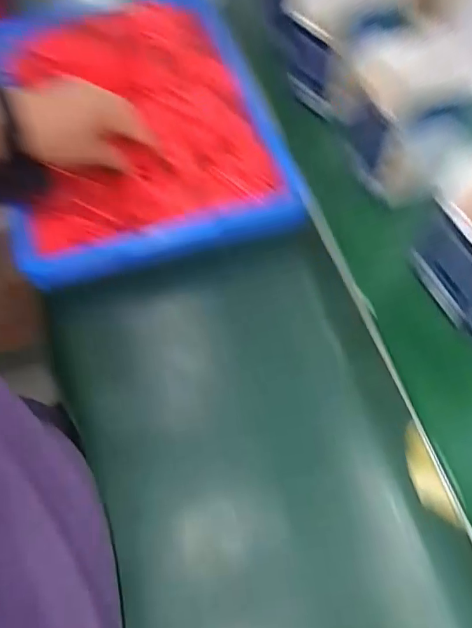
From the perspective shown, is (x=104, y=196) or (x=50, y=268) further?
(x=104, y=196)

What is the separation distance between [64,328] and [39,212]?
134mm

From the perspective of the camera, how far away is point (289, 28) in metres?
0.560

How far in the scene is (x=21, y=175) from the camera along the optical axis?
46.1 cm

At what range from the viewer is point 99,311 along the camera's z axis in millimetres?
483

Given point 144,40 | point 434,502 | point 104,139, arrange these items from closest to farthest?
point 434,502, point 104,139, point 144,40

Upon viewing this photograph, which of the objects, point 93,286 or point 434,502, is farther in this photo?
point 93,286

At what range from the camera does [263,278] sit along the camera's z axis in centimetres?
49.6

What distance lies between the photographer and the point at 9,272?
453 mm

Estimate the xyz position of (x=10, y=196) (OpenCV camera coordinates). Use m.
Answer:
(-0.227, -0.117, 0.480)

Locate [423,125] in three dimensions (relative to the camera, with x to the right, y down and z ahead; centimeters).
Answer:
(17.9, -18.0, 46.4)

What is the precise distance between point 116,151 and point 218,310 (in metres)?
0.200

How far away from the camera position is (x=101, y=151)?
0.508 m

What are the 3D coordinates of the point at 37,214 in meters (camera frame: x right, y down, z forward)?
(-0.215, -0.107, 0.514)

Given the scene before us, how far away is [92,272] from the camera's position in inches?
18.53

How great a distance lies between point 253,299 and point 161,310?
9.7 cm

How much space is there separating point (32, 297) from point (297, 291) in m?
0.269

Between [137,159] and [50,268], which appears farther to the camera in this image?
[137,159]

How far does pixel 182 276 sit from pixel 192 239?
41 mm

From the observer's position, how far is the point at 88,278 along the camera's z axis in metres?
0.474

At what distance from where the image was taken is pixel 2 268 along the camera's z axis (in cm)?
44.9

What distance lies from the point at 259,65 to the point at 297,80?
60 millimetres

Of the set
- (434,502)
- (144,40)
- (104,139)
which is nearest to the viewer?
(434,502)
